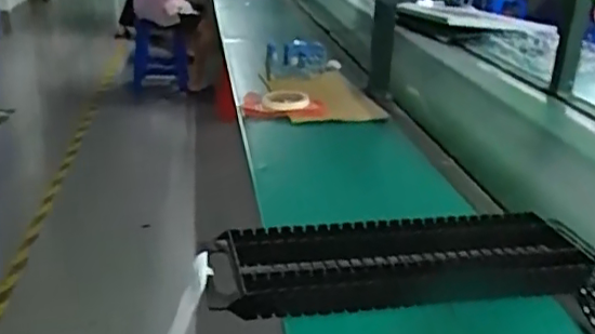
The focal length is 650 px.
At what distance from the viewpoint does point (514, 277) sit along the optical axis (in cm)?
70.1

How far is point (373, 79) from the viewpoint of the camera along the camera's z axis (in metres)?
1.46

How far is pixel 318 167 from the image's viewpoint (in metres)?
1.16

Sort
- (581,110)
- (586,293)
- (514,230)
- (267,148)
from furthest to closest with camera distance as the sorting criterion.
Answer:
(581,110), (267,148), (514,230), (586,293)

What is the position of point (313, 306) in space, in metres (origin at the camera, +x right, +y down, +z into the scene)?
(0.016, 0.140, 0.654)

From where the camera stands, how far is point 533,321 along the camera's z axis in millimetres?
696

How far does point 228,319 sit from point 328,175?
0.54 metres

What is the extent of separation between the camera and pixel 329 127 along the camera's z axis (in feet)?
4.08

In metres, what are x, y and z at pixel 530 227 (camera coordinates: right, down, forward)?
(0.287, 0.075, 0.808)

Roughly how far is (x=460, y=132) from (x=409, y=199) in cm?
76.5

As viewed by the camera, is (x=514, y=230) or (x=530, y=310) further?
(x=514, y=230)

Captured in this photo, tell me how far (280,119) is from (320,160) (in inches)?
5.15

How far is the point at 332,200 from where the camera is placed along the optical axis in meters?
1.13

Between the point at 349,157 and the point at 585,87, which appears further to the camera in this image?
the point at 585,87

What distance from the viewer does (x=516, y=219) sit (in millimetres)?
812

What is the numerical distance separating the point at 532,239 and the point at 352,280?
0.27m

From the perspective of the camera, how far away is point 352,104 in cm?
151.0

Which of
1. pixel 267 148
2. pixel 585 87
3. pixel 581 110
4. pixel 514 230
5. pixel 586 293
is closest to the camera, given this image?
pixel 586 293

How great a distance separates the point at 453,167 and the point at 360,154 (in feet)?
0.55

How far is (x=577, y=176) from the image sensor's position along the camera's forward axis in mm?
1655

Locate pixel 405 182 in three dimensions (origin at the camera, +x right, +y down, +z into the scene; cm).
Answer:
(19.0, 2.7, 115.5)

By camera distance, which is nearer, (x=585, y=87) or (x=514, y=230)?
(x=514, y=230)

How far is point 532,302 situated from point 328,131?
607mm
